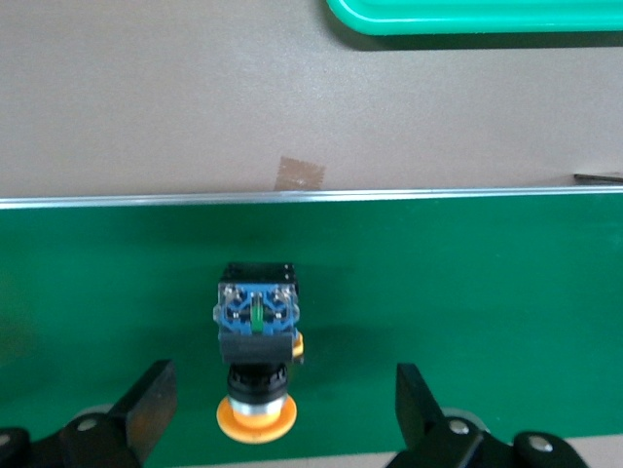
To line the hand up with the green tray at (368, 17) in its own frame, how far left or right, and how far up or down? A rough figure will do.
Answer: 4 cm to the right, then 17 cm up
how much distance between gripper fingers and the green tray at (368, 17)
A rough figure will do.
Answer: around 19 cm
